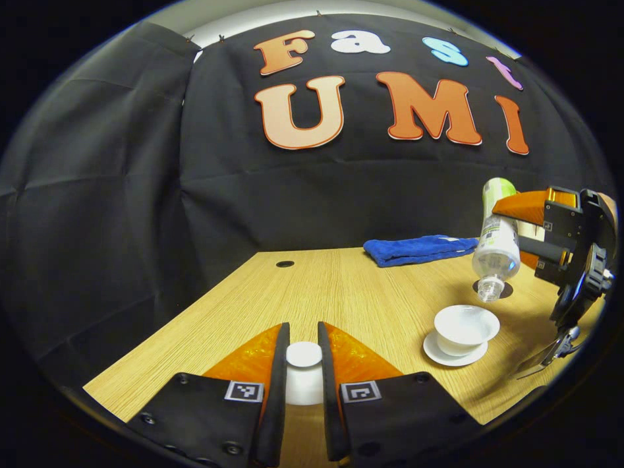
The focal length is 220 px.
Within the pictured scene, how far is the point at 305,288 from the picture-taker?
1.492 ft

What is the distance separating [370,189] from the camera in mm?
651

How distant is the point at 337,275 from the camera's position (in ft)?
1.706

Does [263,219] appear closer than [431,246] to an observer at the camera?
No

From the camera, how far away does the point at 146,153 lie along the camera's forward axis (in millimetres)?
437

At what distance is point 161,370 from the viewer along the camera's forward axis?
15.9 cm

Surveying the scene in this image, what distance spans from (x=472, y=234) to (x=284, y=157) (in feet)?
2.484

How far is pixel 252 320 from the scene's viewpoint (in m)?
0.319

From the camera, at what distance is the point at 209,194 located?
65.9 cm

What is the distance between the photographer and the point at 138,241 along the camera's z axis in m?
0.420

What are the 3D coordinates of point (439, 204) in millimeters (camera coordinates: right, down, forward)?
(440, -115, 623)

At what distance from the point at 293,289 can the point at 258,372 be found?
0.376 metres

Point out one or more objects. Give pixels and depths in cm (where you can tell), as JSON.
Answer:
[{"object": "table", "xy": [334, 285], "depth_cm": 46.0}, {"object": "water bottle", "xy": [496, 243]}, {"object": "dark coaster", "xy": [501, 290]}, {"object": "blue towel", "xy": [419, 248], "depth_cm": 55.4}, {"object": "white teacup lid", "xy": [304, 371], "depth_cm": 8.7}]

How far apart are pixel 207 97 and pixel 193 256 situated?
26.76 inches

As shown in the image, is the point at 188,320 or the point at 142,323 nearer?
the point at 188,320

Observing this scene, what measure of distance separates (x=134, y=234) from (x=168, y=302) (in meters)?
0.248

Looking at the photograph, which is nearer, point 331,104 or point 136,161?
point 136,161

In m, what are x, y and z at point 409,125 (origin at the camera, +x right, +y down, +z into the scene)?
(0.323, -0.402, 0.552)
